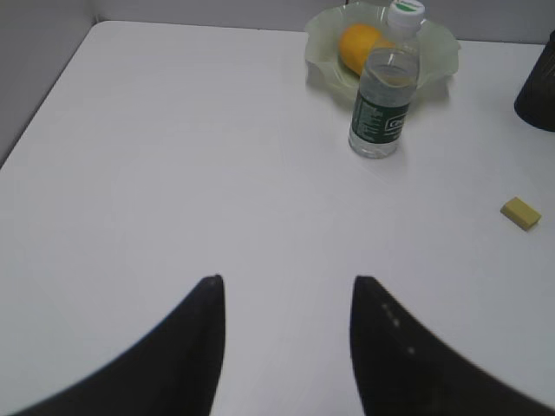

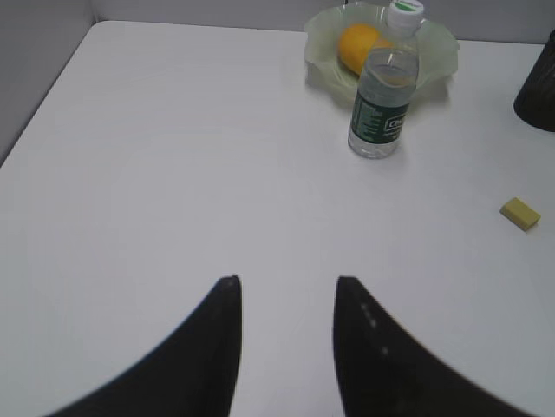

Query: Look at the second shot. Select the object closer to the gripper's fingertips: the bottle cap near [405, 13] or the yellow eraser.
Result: the bottle cap
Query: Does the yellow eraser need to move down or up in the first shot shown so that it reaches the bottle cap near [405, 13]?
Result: up
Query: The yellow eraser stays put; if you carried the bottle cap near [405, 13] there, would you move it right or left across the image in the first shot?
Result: right
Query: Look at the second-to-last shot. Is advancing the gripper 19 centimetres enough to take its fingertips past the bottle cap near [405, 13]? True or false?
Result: false
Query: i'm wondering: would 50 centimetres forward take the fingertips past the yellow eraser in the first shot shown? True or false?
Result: true
